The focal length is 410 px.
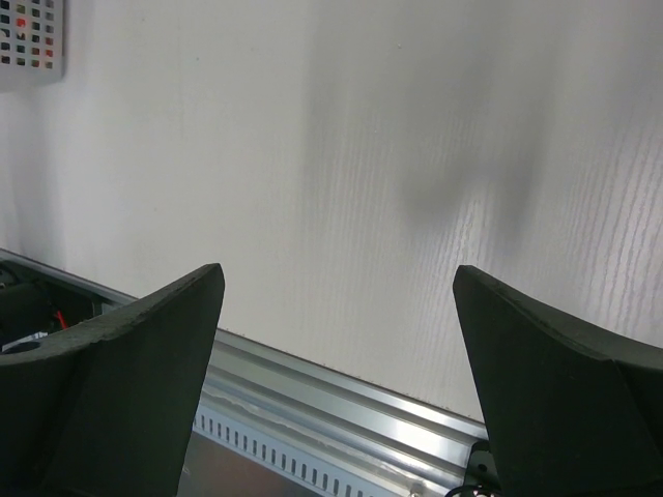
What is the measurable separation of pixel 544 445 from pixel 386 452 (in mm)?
279

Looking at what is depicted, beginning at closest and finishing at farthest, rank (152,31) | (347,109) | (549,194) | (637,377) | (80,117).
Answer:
(637,377), (549,194), (347,109), (152,31), (80,117)

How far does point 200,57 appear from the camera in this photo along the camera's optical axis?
1.136ft

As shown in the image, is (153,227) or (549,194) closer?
(549,194)

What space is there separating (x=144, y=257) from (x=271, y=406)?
20.0cm

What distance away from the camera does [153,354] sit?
9.2 centimetres

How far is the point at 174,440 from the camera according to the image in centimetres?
10.5

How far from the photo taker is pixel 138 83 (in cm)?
38.1

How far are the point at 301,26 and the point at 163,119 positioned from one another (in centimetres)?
16.0

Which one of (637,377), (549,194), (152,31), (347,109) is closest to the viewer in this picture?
(637,377)

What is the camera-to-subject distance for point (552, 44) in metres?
0.238

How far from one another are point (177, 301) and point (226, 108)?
0.276m

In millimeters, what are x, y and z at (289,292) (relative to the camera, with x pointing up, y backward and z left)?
(-43, -348, 38)

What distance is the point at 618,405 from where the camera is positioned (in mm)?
64

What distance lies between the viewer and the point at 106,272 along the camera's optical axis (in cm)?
45.3

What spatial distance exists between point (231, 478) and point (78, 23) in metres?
0.487

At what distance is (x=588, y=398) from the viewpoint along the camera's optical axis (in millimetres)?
71

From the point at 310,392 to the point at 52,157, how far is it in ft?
1.273

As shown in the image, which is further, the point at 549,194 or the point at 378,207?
the point at 378,207

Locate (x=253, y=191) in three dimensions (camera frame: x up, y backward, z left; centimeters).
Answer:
(4.3, -34.6, 6.8)

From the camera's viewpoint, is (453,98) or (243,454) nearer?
(453,98)

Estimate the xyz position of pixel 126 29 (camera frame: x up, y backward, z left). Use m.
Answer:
(0.196, -0.376, 0.192)

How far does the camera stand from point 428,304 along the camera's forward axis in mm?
297
